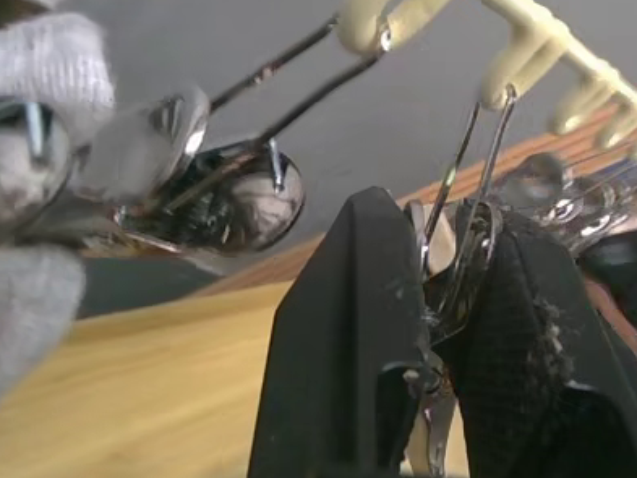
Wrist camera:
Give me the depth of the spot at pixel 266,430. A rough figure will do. That's 0.06m.
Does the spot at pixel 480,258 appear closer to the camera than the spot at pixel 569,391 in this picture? Nope.
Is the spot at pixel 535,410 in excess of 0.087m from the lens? Nope.
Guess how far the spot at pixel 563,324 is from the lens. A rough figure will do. I'd say 0.07m.
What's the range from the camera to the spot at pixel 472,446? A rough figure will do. Somewhere near 0.08m.
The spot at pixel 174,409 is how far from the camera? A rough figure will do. Looks like 0.34m.
